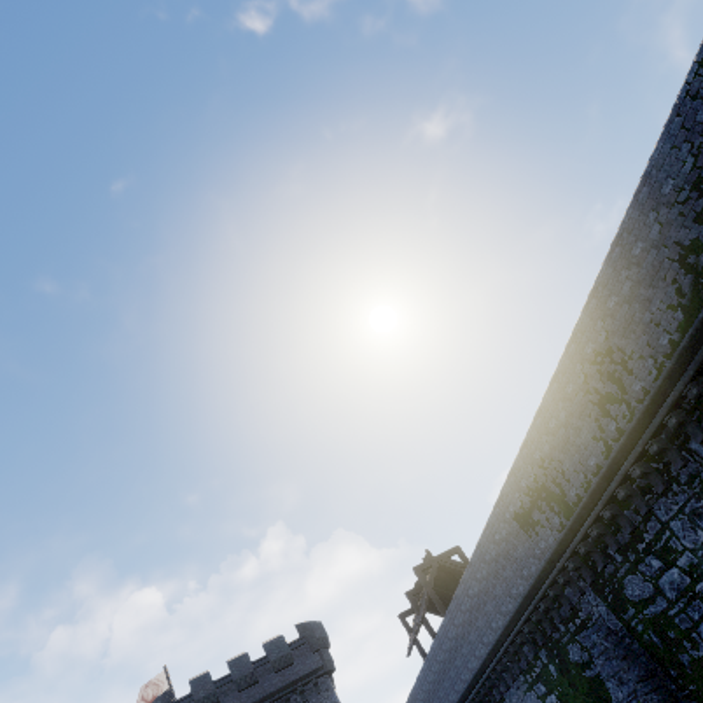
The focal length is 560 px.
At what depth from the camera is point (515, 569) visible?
2106 centimetres

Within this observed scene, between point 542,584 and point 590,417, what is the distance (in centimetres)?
762

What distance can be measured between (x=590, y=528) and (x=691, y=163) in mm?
10587

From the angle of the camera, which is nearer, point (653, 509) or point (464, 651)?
point (653, 509)

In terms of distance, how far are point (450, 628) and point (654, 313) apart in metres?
19.9

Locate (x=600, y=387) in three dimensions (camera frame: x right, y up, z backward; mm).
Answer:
(6385, -917, -15170)

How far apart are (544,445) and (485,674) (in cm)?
1394

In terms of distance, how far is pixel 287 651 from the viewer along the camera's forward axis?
36.3 metres

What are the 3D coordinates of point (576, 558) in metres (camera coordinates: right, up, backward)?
(7.04, -6.58, -18.61)

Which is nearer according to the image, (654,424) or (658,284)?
(658,284)

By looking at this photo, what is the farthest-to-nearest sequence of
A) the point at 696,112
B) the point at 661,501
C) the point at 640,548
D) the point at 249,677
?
the point at 249,677, the point at 640,548, the point at 661,501, the point at 696,112

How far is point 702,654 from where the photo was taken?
1560 centimetres

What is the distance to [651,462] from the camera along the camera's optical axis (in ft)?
49.7

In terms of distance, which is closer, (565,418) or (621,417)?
(621,417)

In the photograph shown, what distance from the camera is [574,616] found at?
64.7 feet

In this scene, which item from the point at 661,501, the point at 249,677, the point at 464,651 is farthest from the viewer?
the point at 249,677

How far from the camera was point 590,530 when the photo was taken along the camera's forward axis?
17.3 m

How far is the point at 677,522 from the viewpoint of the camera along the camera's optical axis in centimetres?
1500

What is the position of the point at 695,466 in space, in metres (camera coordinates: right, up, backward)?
(8.07, -2.71, -14.09)

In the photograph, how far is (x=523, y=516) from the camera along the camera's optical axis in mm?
19675

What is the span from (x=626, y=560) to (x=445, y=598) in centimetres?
1942

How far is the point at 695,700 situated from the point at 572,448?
7353 mm

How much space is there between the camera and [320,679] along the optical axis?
119 feet
